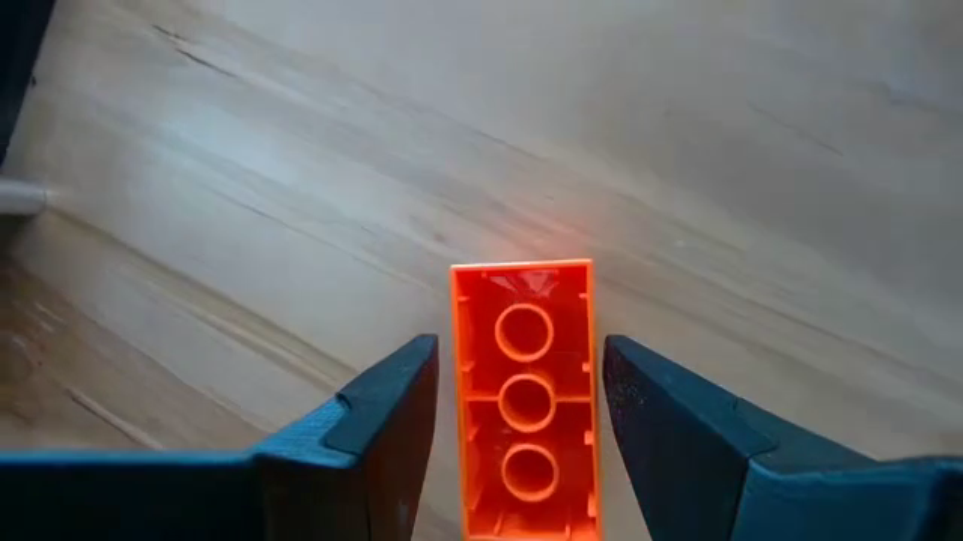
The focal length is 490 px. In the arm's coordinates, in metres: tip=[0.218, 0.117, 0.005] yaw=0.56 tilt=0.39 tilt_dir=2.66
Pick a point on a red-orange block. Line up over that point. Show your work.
Red-orange block: pixel (524, 398)
Spot straight below the gripper: (531, 357)
Offset right in the image ≈ -0.002 m
Offset up in the image ≈ -0.011 m
Image right, in the arm's axes = (cos(yaw), sin(yaw)) = (cos(0.56), sin(0.56)) = (0.847, 0.531)
Image up, in the arm's axes = (-sin(yaw), cos(yaw)) = (-0.531, 0.847)
Move = offset right × image right + offset up × image up = -0.002 × (0.847, 0.531) + (-0.011) × (-0.531, 0.847) = (0.004, -0.010) m
Target = tip + move = (0.218, 0.117) + (0.004, -0.010) = (0.222, 0.107) m
Length of the move = √(0.004² + (-0.010)²) = 0.011 m
Already lined up (within 0.02 m)? 0.011 < 0.02, so yes
